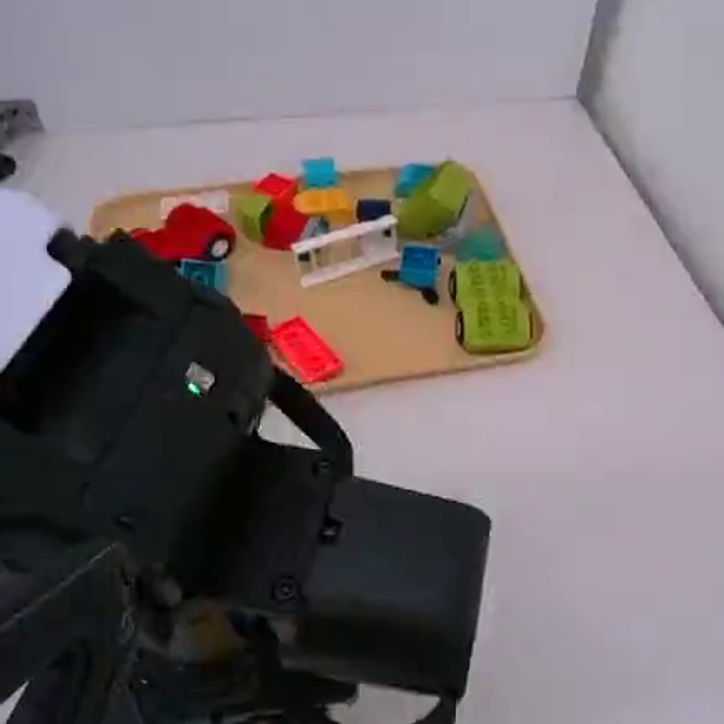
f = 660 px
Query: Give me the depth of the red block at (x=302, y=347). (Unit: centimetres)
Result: about 52.7 cm
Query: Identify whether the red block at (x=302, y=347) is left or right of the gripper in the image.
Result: left
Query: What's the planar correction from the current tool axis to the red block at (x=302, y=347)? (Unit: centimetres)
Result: left by 11.6 cm; down by 17.0 cm
